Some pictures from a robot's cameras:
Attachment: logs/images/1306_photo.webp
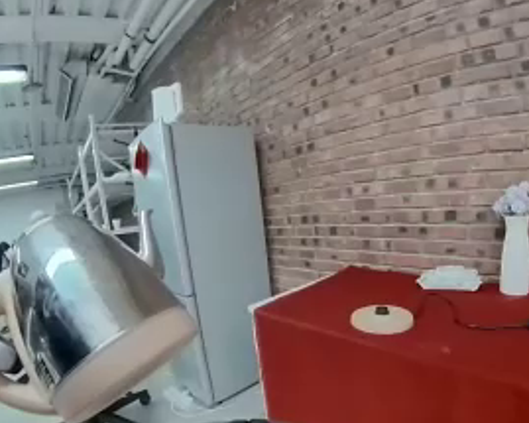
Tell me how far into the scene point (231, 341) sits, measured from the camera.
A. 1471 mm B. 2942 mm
A
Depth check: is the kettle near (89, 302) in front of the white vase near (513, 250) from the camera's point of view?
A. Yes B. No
A
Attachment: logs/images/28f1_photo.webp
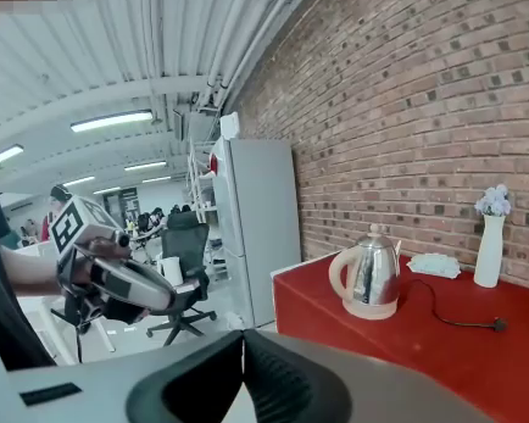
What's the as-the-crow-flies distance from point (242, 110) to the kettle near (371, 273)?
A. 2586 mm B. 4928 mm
A
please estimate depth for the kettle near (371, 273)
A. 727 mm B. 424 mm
B
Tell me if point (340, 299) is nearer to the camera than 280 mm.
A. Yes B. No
B
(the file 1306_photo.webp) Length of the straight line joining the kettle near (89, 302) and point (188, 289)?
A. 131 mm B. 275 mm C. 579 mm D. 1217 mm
D
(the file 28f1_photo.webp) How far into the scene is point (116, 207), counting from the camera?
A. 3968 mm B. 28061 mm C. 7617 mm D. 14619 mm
A
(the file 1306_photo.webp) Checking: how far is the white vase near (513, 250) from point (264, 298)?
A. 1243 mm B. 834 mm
A
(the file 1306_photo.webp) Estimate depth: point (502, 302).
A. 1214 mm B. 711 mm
B
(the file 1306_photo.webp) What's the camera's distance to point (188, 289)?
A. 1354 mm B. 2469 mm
A
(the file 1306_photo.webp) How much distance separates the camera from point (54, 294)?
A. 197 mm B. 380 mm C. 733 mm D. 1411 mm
A
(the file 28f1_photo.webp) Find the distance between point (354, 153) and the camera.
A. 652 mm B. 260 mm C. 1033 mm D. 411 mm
C
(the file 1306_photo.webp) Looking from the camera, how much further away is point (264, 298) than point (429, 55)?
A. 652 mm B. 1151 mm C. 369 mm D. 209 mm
A
